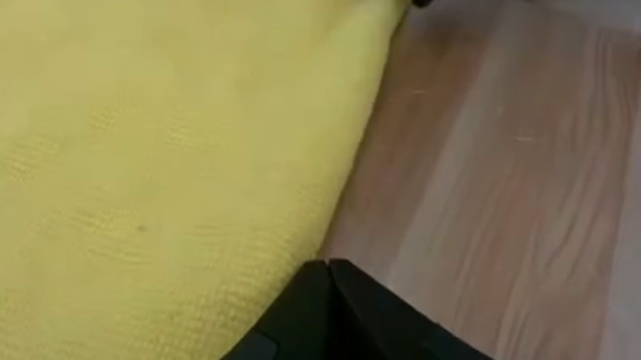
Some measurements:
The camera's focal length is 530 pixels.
Input: Length of the straight line joining the spot at pixel x=593, y=125 and the spot at pixel x=515, y=258?
(a) 7 cm
(b) 11 cm
(c) 5 cm
Output: (c)
Input: How far from the camera would you say the spot at pixel x=41, y=38 is?
(a) 14 cm
(b) 39 cm
(c) 23 cm
Output: (a)
Input: Estimate how far the spot at pixel x=12, y=352 lies from the spot at pixel x=544, y=101 in the physical scene.
(a) 13 cm
(b) 8 cm
(c) 5 cm
Output: (a)
Input: Does the spot at pixel x=239, y=151 fall at a range of less than 7.1 cm from the camera?
(a) No
(b) Yes
Output: (a)
Input: what is distance of the spot at pixel x=12, y=352 to the camera
(a) 9 cm
(b) 15 cm
(c) 24 cm
Output: (a)
Input: The spot at pixel x=544, y=101 or the spot at pixel x=515, y=258, which one's closer?
(a) the spot at pixel x=515, y=258
(b) the spot at pixel x=544, y=101
Output: (a)
Input: Could you estimate how far the spot at pixel x=75, y=117 is from the camera?
(a) 7 cm
(b) 12 cm
(c) 21 cm
Output: (b)
Input: So how far away from us is the spot at pixel x=593, y=125 in this picture?
(a) 9 cm
(b) 20 cm
(c) 13 cm
(d) 31 cm
Output: (c)
